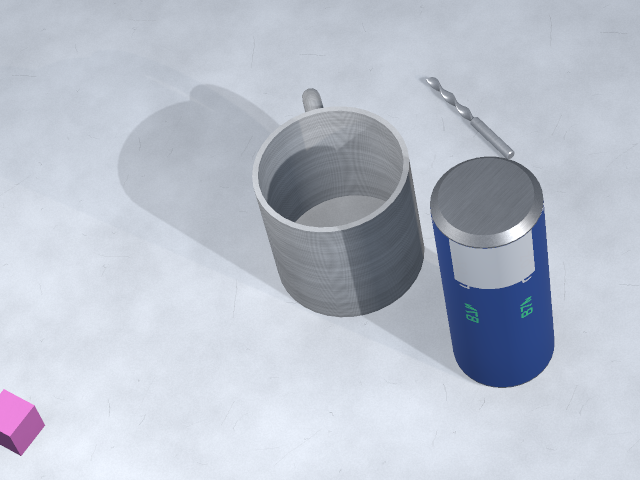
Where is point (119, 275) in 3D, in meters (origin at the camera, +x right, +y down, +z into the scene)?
(-0.112, 0.020, 1.016)

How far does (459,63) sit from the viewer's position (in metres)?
1.070

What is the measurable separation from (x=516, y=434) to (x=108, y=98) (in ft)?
1.118

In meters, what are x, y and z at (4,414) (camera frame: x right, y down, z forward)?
(-0.165, 0.091, 0.948)

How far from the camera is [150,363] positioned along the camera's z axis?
979mm

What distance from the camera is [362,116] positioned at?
37.68 inches

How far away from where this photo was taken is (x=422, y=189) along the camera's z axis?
3.347 feet

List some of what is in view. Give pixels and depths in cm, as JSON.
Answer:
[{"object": "block", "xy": [18, 422], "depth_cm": 94.4}, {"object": "mug", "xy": [338, 189], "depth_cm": 101.5}]

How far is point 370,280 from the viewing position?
95.3 cm

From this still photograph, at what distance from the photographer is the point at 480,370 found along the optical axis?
92.5 centimetres

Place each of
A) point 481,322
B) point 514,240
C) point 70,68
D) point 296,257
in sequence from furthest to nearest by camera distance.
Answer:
point 70,68
point 296,257
point 481,322
point 514,240

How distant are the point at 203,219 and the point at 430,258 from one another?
0.441 feet

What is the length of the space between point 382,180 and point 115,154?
17.1 cm

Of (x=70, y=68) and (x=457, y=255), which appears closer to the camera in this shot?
(x=457, y=255)

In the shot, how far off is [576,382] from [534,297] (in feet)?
0.252

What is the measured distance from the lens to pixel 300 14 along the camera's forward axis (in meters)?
1.112

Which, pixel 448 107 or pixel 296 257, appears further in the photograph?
pixel 448 107

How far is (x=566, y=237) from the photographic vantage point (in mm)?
987
